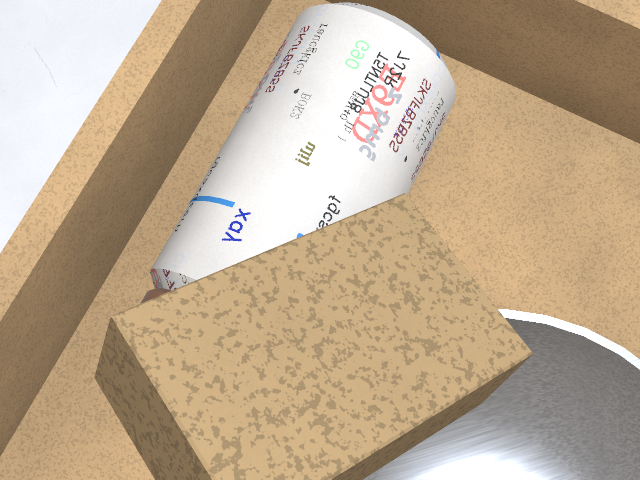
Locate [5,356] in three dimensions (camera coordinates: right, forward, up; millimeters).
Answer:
(-104, 300, -38)

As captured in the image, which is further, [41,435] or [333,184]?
[41,435]

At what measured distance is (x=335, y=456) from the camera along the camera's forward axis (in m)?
0.229

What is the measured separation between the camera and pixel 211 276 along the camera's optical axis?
0.813 feet

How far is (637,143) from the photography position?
15.16 inches

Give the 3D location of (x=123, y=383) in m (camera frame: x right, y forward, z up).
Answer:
(-0.052, 0.242, -0.038)

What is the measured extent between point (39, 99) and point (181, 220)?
113 millimetres

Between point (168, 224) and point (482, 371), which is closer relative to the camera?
point (482, 371)

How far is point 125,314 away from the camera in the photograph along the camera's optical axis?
23.3 cm

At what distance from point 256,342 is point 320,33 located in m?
0.132

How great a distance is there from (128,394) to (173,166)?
153 mm

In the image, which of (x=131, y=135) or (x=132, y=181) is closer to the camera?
(x=131, y=135)

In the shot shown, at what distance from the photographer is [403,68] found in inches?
12.57

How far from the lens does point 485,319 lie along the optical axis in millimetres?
270

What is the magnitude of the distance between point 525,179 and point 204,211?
0.144 meters

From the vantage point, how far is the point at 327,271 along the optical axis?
26.1cm

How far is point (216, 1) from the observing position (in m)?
0.334
